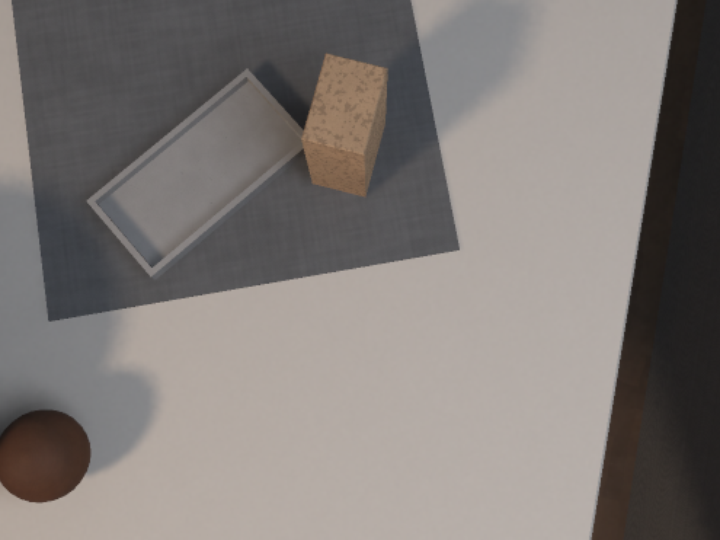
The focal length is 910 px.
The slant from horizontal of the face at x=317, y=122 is 0 degrees.
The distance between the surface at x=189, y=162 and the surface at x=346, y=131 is 5.8 inches.
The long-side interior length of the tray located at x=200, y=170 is 5.2 inches.
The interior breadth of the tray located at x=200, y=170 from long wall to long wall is 2.4 inches.
